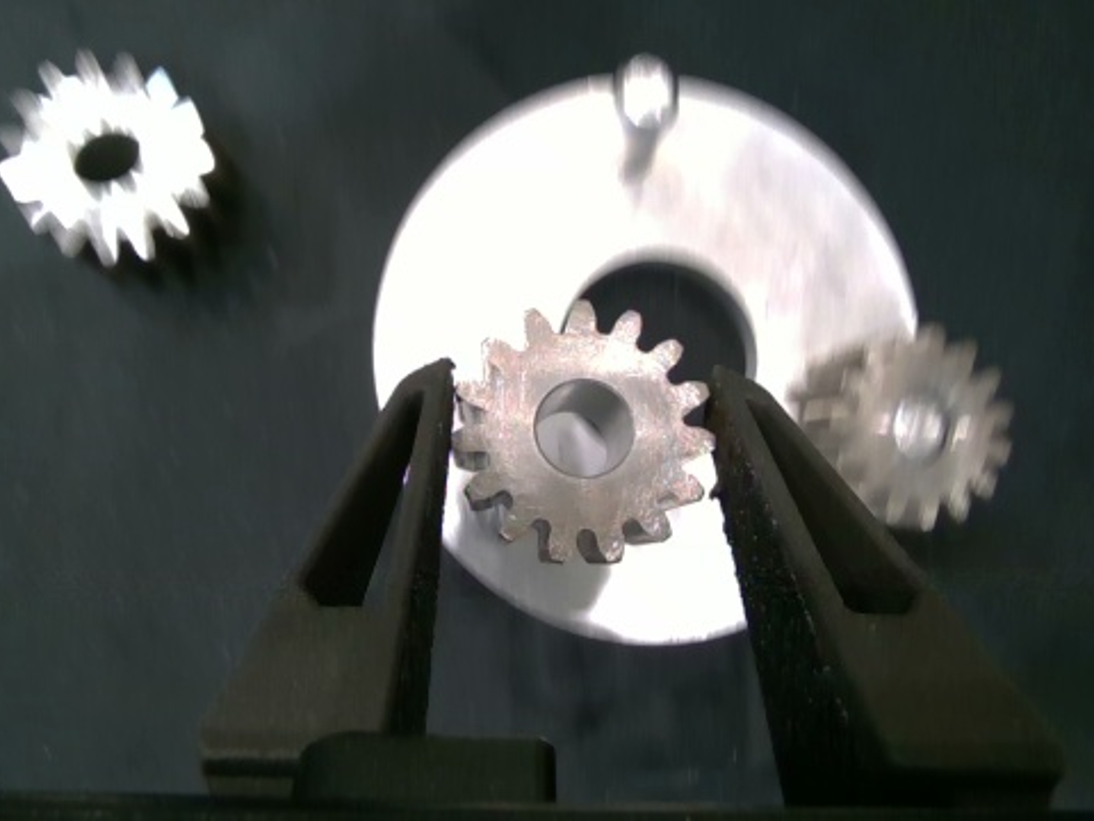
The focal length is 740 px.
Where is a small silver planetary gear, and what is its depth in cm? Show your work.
Pixel: (110, 160)
Edge pixels: (22, 208), (191, 103)
Apparent size = √((191 − 22)² + (208 − 103)²) = 199 px
Physical size ≈ 4.2 cm
Distance from the camera = focal length × physical size ÷ apparent size = 740 × 4.2 ÷ 199 = 15.6 cm
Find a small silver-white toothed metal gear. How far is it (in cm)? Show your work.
Pixel: (591, 505)
Edge pixels: (466, 426), (712, 438)
Apparent size = √((712 − 466)² + (438 − 426)²) = 246 px
Physical size ≈ 3.8 cm
Distance from the camera = focal length × physical size ÷ apparent size = 740 × 3.8 ÷ 246 = 11.4 cm
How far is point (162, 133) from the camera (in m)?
0.157
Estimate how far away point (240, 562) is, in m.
0.176
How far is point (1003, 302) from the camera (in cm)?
20.4
